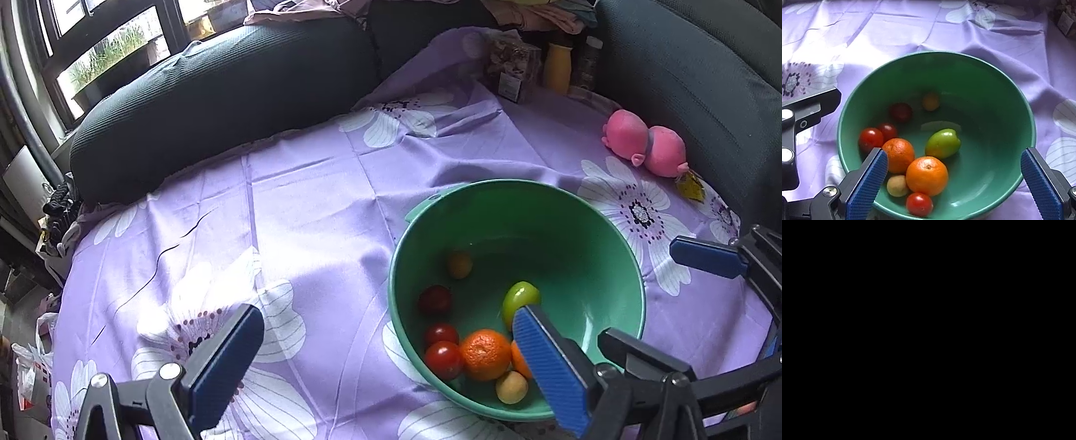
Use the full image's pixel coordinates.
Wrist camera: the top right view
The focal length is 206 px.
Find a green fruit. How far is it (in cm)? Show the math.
Position in the image: (942, 143)
Edges: (934, 132), (948, 157)
Apparent size = √((948 − 934)² + (157 − 132)²) = 29 px
Physical size ≈ 3.3 cm
Distance from the camera = focal length × physical size ÷ apparent size = 206 × 3.3 ÷ 29 = 23.4 cm
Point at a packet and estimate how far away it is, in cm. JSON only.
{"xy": [1073, 13], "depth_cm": 42.1}
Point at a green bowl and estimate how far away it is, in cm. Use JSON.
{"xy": [1003, 99], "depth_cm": 24.5}
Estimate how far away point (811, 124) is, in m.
0.092
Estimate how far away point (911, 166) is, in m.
0.205
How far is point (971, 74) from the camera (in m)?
0.266
